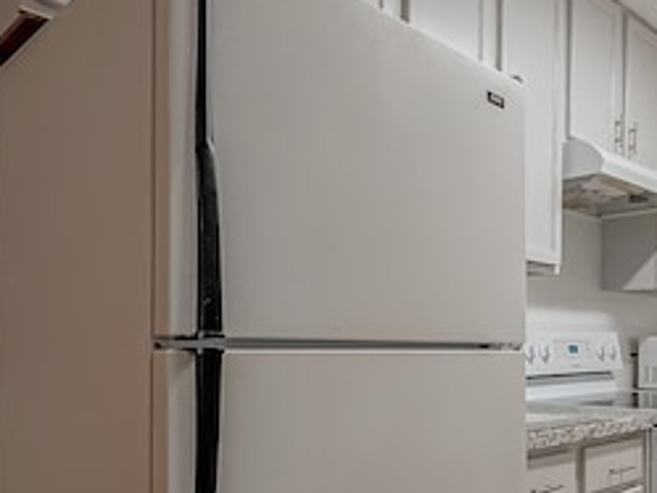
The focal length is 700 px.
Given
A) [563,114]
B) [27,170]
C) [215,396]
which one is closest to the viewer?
[215,396]

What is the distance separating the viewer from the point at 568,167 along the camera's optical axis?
7.88 feet

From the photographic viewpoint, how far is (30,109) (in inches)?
54.9

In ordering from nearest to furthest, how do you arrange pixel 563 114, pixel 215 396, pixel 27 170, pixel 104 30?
pixel 215 396, pixel 104 30, pixel 27 170, pixel 563 114

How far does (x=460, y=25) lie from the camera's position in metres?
2.06

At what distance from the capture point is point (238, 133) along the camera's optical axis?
3.25 ft

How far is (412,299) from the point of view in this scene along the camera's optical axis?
1174 millimetres

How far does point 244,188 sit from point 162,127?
124 mm

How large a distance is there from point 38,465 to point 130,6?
772mm

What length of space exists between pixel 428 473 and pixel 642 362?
229cm

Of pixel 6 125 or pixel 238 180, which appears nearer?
pixel 238 180

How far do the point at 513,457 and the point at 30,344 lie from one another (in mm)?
915

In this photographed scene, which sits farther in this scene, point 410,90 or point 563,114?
point 563,114

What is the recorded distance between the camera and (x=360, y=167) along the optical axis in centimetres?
112

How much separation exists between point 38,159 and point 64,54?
20cm

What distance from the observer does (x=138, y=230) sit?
0.98 metres

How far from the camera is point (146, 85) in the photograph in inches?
38.9

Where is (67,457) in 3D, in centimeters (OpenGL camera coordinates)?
(-40, -34, -117)

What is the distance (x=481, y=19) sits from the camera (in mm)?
2137

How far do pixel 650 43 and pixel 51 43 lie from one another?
8.20ft

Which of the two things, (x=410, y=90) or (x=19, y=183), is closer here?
(x=410, y=90)

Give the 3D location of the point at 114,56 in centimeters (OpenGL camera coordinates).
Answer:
(-29, 26, -108)

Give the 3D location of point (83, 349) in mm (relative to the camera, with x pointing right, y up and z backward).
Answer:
(-355, -159, -1127)
